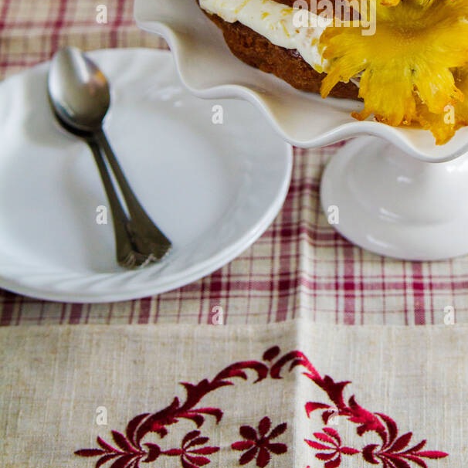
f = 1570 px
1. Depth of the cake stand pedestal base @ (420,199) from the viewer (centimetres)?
81.4
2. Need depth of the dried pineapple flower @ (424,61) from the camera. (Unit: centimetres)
62.2
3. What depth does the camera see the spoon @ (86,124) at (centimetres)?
82.4
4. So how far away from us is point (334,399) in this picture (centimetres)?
73.0
